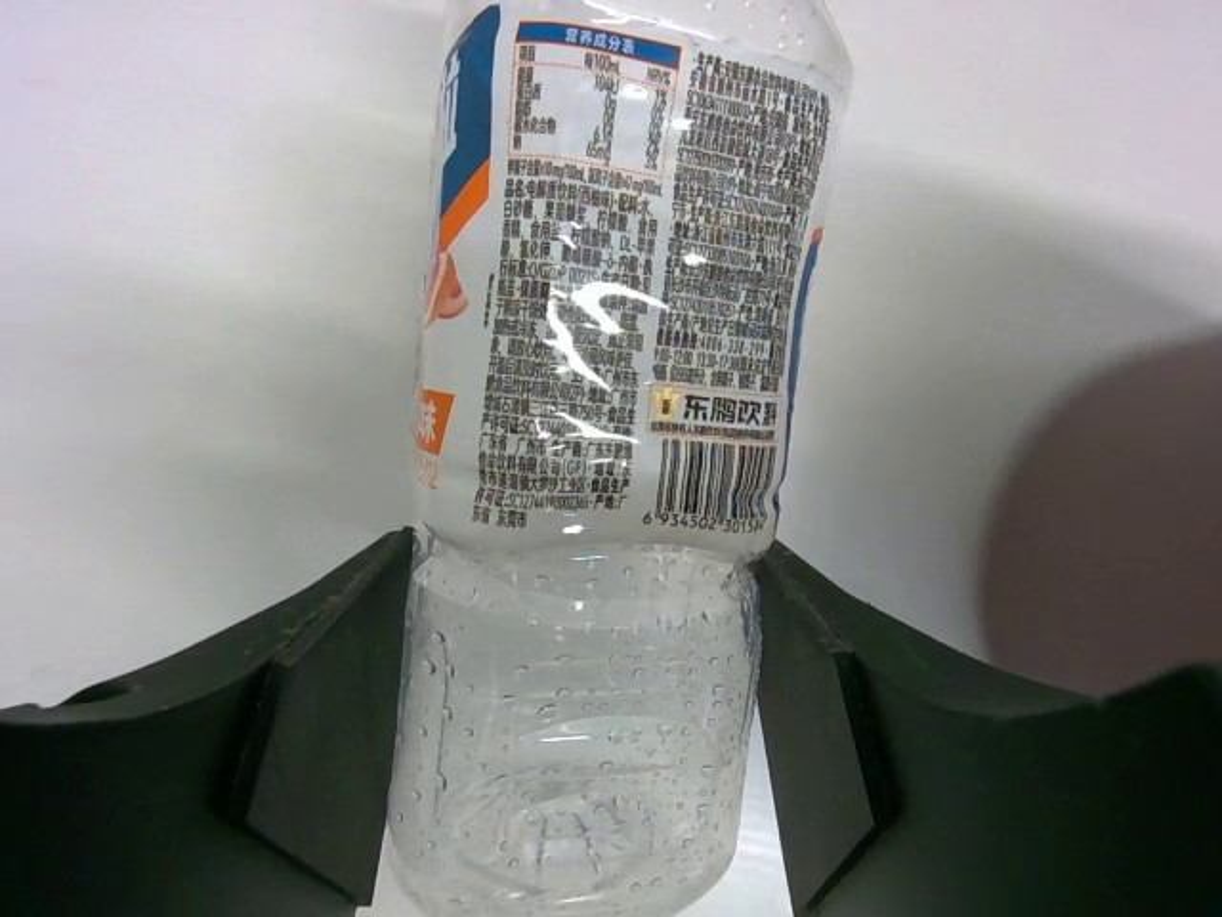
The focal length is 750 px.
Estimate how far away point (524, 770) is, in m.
0.119
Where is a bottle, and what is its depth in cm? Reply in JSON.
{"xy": [634, 153], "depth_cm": 10.6}
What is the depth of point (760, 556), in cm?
13.0
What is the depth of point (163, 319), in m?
0.229
